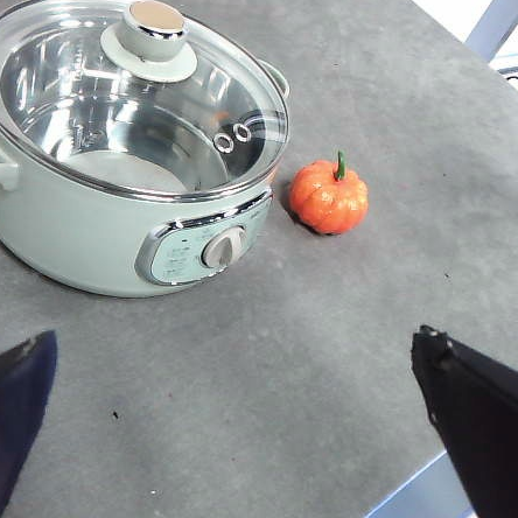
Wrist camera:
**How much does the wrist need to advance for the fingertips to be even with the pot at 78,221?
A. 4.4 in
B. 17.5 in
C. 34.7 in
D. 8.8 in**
D. 8.8 in

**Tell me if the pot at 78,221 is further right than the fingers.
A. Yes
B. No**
B. No

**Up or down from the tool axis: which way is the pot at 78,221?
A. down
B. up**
A. down

